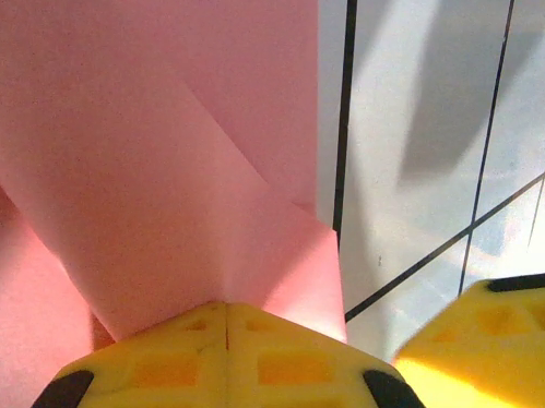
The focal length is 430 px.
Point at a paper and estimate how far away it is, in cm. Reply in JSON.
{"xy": [83, 119], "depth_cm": 6.3}
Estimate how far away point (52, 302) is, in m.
0.068
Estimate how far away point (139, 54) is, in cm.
6.7
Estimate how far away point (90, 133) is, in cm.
6.4
